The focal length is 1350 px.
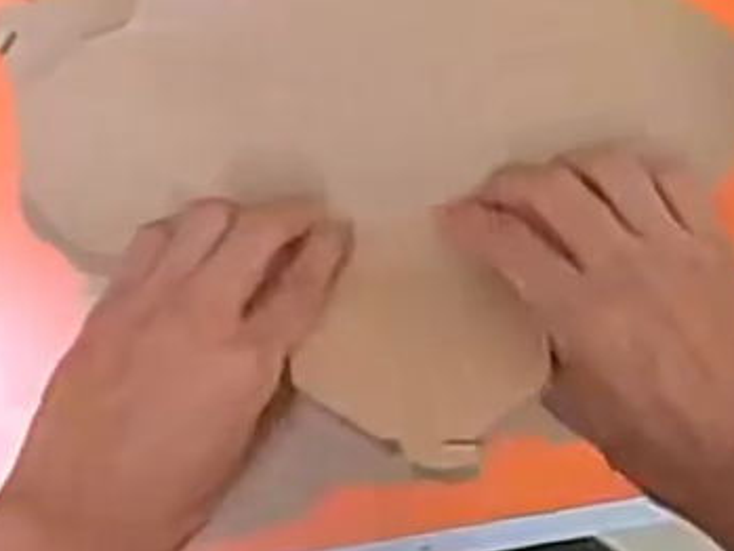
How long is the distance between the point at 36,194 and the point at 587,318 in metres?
0.239

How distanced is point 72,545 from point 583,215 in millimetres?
217

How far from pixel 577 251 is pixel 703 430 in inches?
3.06

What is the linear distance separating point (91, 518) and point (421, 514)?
9.63 inches

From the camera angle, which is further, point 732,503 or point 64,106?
point 64,106

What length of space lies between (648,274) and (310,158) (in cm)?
15.7

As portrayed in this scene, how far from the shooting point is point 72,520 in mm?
468

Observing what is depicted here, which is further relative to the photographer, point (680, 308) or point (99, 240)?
point (99, 240)

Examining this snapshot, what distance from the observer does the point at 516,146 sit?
0.566m

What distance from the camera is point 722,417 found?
0.483m

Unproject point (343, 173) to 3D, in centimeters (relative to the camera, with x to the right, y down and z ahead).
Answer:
(-1.0, -4.3, 57.1)

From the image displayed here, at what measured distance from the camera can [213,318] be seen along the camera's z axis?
0.494 m

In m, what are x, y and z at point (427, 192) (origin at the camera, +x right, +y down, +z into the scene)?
(0.026, -0.035, 0.569)

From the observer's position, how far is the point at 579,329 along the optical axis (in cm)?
49.5

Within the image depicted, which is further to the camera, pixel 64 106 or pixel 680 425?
pixel 64 106

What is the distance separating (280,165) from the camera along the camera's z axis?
57.2 centimetres

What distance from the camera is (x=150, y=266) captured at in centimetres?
50.0

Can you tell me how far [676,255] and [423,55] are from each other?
140 mm

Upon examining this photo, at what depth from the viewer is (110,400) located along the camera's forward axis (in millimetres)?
483

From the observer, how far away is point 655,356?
488 mm

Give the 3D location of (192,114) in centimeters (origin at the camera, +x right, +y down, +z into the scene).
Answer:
(-7.4, -6.8, 57.0)
